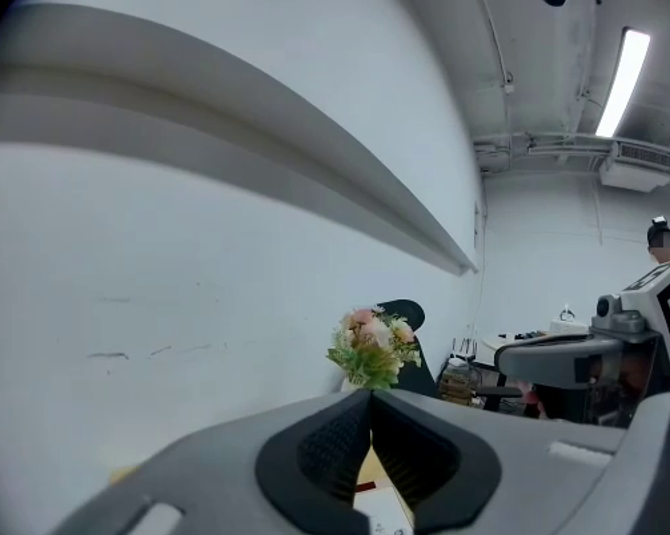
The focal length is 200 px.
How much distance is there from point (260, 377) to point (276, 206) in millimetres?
432

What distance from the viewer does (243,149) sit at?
42.6cm

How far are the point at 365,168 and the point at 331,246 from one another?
26.4cm

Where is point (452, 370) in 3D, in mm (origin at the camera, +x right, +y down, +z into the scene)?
(1217, 1083, 1705)

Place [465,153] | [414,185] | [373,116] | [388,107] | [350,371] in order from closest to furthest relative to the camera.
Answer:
[350,371] < [373,116] < [388,107] < [414,185] < [465,153]

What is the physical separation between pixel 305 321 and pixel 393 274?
1.742 ft

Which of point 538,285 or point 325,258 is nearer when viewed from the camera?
point 325,258

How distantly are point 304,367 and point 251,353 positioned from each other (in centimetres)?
18.6

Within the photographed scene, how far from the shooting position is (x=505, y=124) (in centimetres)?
165.7

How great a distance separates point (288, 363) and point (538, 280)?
325.9 cm

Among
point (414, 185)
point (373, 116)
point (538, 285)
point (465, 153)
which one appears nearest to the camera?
point (373, 116)

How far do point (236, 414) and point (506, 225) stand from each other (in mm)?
3622

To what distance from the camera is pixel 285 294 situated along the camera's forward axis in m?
0.526

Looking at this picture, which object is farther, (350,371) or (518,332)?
(518,332)

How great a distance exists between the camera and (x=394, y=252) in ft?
3.077

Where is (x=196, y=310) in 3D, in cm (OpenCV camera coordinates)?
(-28.4, 8.0, 37.3)

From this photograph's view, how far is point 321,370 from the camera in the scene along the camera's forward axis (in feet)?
2.019

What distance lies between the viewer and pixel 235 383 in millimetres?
417

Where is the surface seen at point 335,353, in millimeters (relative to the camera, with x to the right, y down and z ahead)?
(-3, 158, 349)

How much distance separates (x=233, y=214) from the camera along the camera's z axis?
42.7cm

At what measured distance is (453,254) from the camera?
5.573 ft

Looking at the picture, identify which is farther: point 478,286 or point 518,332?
point 478,286

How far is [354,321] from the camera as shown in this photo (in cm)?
36.0
